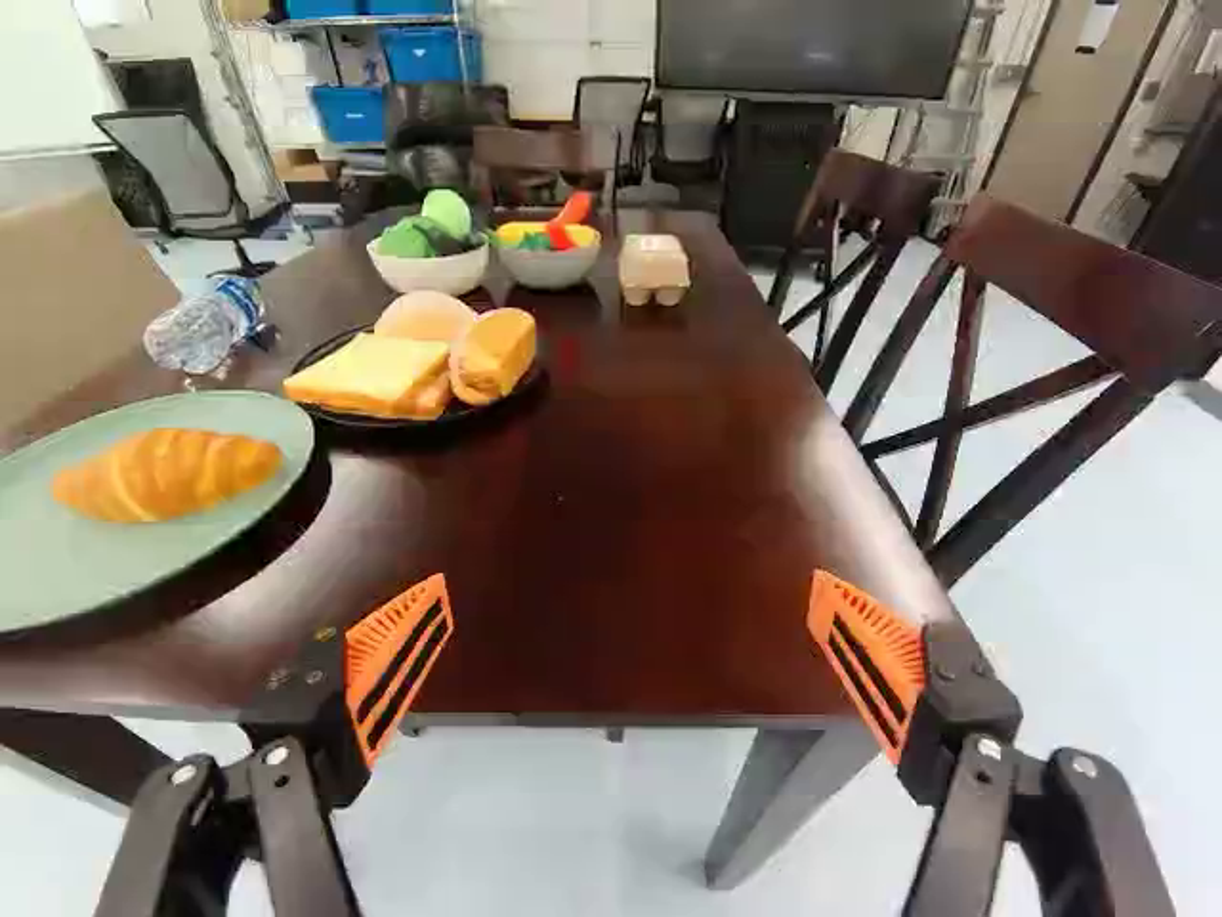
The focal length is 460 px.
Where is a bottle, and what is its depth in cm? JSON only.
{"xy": [207, 325], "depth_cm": 46.6}
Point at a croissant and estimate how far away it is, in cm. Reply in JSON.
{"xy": [167, 476], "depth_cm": 31.0}
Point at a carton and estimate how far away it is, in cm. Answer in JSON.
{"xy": [657, 268], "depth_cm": 62.0}
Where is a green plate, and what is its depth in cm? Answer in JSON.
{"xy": [113, 575], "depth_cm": 27.5}
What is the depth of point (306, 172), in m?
3.33
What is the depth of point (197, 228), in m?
2.35
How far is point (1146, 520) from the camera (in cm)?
135.7
